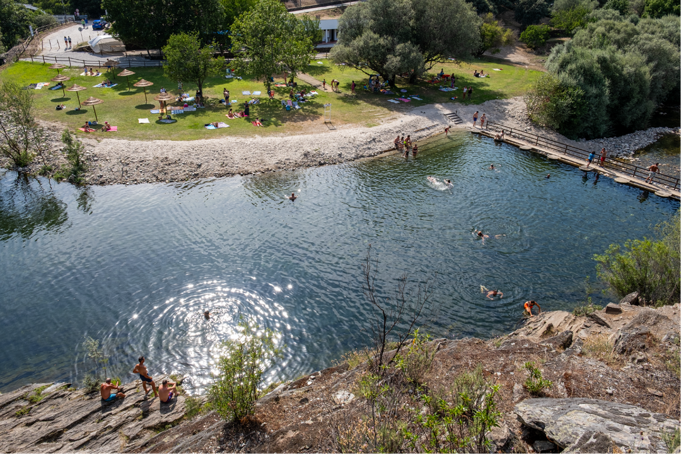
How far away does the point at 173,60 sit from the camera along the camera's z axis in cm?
4694

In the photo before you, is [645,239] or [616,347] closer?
[616,347]

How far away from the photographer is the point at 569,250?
27.8 m

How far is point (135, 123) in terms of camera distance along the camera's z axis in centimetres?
4362

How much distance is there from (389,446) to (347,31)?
56841mm

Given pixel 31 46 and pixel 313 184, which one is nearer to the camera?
pixel 313 184

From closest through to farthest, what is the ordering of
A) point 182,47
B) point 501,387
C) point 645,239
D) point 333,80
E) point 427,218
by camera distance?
point 501,387, point 645,239, point 427,218, point 182,47, point 333,80

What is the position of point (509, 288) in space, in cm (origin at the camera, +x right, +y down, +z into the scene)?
(1018, 371, 2436)

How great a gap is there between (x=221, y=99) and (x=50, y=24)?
53.7 m

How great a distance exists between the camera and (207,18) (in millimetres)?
59656

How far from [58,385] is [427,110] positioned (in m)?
48.1

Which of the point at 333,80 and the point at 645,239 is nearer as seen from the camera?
the point at 645,239

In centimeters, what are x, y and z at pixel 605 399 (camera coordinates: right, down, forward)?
(808, 526, 1230)

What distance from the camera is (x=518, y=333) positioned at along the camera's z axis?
20672 mm

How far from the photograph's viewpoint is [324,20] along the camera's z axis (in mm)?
78500

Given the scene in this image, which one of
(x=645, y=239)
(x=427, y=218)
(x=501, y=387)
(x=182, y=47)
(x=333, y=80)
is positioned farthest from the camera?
(x=333, y=80)

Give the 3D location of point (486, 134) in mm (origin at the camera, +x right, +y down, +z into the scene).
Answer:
(17610, -11144, 48688)

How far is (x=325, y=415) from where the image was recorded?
1352 centimetres

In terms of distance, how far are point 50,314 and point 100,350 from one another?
15.2 ft

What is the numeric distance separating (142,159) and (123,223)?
386 inches

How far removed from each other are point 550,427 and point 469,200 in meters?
25.7

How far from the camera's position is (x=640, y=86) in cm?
5144

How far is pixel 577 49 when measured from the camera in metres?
50.6
